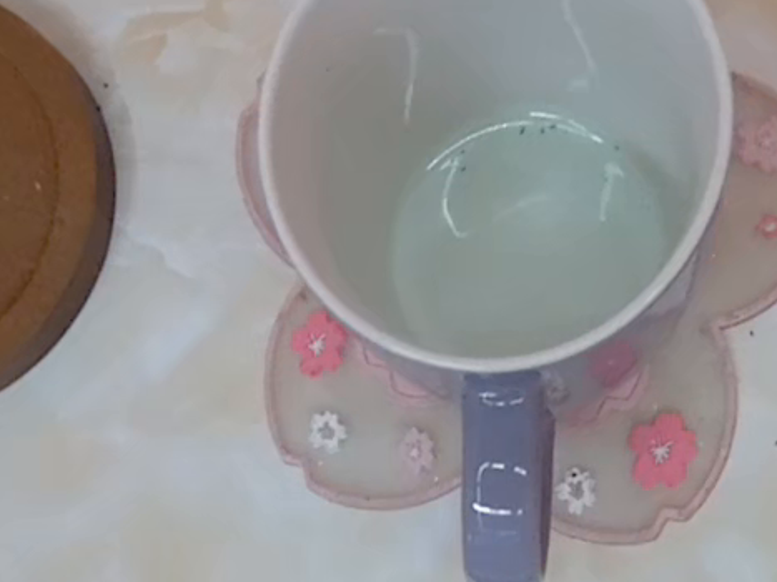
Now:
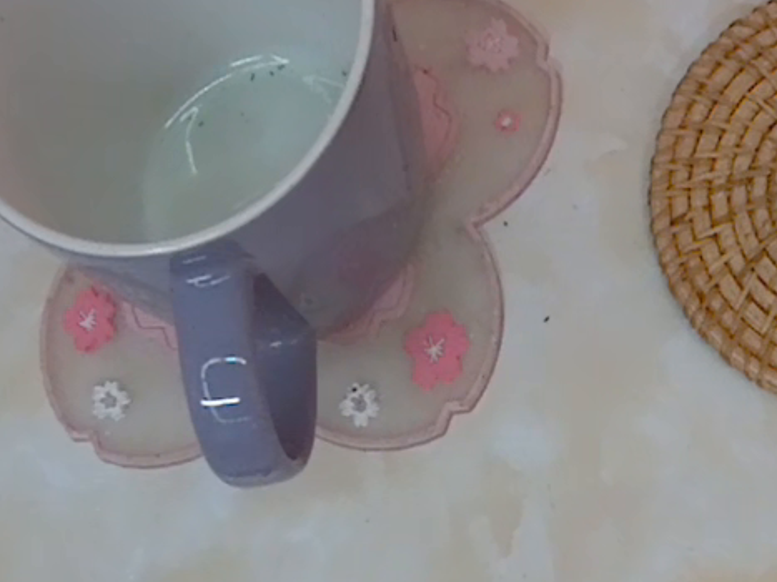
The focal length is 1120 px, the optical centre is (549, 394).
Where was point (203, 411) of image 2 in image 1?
[473, 515]
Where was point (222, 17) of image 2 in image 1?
[512, 72]
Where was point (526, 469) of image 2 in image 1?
out of view
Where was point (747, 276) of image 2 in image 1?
out of view
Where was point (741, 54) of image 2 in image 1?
out of view
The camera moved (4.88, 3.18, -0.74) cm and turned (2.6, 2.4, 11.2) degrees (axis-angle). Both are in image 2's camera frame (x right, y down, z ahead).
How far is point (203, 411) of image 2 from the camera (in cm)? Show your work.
Match in image 1: (473, 515)
Lens distortion: small, but non-square pixels can throw off triangulation
Depth ~ 21.5 cm
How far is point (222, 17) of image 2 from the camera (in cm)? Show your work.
Match in image 1: (512, 72)
Lens distortion: small, but non-square pixels can throw off triangulation
Depth ~ 27.9 cm
